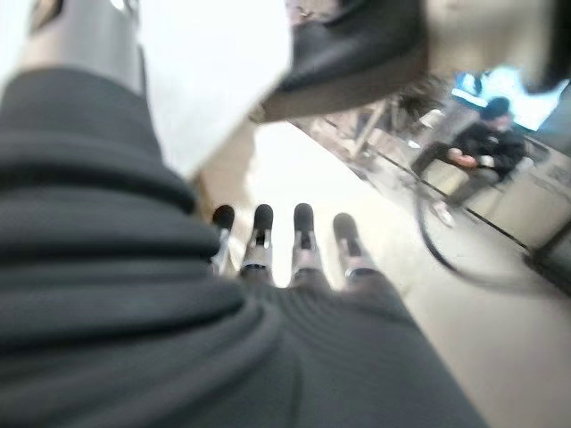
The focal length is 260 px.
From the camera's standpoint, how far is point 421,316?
1.14 m
